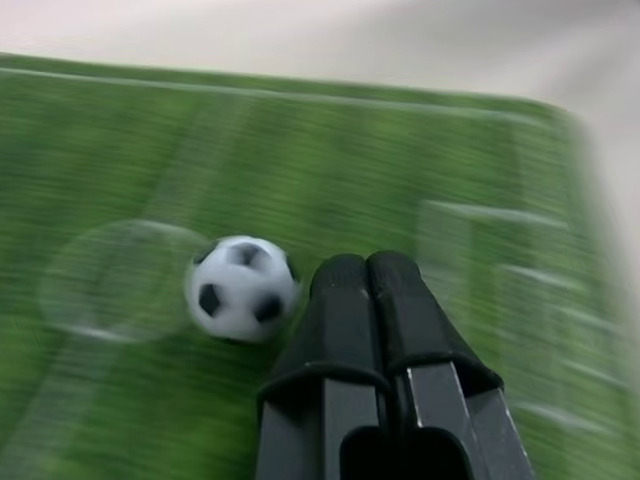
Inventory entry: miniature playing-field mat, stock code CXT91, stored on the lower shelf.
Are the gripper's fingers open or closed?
Closed, or nearly so
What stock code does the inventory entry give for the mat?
CXT91
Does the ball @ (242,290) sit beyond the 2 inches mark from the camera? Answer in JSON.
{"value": true}
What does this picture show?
A dark gripper is held over a green mat marked like a soccer field, with a small black and white soccer ball beside it.
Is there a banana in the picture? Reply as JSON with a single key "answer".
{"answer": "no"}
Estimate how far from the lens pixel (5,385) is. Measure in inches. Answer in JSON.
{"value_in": 4.2}
